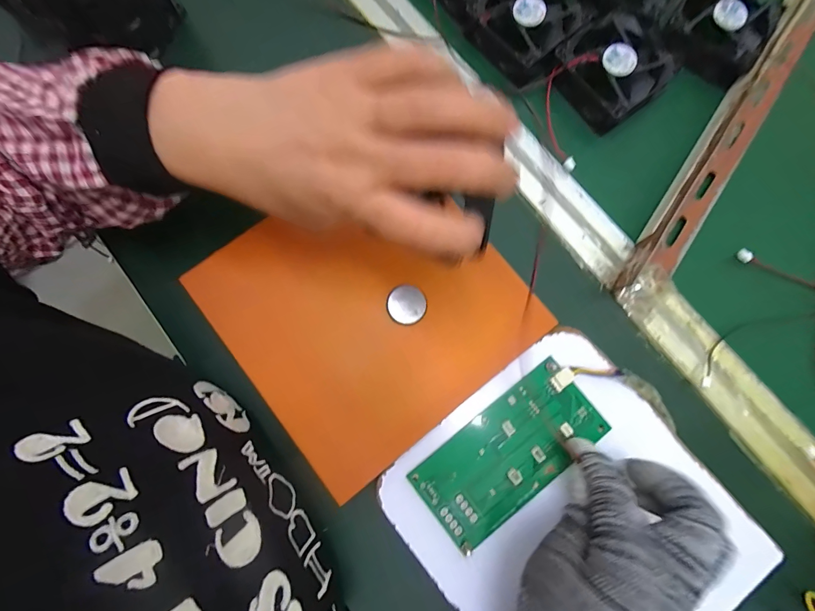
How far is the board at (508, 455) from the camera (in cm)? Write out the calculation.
Edge pixels: (436, 518), (584, 394)
Physical span ≈ 13.4 cm
Span in pixels = √((584 − 436)² + (518 − 394)²) = 193 px
Focal length ≈ 380 px
Distance = focal length × physical span ÷ span in pixels = 380 × 13.4 ÷ 193 = 26.4 cm
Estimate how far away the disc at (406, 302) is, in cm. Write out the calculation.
Edge pixels: (386, 305), (427, 305)
Physical span ≈ 3.0 cm
Span in pixels = 427 − 386 = 41 px
Distance = focal length × physical span ÷ span in pixels = 380 × 3.0 ÷ 41 = 27.8 cm
